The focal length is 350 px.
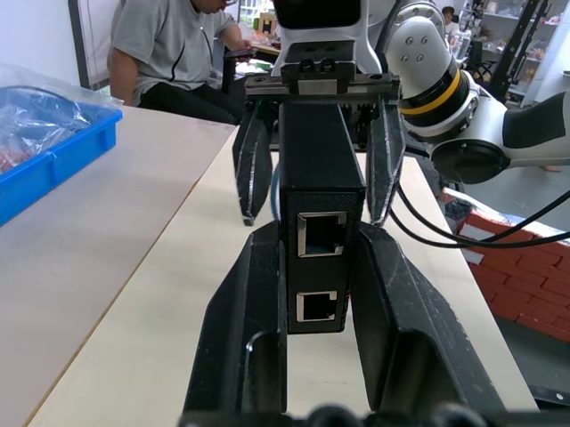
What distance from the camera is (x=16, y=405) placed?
0.247 metres

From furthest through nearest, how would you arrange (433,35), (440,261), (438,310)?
(440,261) → (433,35) → (438,310)

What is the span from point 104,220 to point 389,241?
427mm

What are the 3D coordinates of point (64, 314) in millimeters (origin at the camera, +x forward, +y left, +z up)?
(313, 197, -90)

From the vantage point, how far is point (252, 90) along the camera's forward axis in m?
0.174

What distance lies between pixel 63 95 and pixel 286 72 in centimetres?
55.6

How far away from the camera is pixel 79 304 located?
32.4cm

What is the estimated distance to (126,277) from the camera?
358 mm

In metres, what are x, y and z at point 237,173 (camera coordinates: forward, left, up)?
(0.138, 0.018, 0.016)

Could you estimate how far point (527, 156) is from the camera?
0.304 m

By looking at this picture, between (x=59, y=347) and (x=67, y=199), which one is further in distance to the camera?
(x=67, y=199)

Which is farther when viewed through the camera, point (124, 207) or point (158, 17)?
point (158, 17)

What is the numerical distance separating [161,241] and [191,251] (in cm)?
3.9

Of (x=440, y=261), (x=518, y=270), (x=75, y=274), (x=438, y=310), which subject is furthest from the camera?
(x=518, y=270)

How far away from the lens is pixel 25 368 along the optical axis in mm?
268

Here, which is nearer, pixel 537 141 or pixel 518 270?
pixel 537 141

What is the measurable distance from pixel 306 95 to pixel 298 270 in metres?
0.108

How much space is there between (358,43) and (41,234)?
396mm

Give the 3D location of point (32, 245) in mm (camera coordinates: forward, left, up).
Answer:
(377, 272, -34)

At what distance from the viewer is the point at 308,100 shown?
0.172m

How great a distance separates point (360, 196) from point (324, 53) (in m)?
0.116

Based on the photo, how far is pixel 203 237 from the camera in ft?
1.406

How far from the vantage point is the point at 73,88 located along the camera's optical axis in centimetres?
57.0
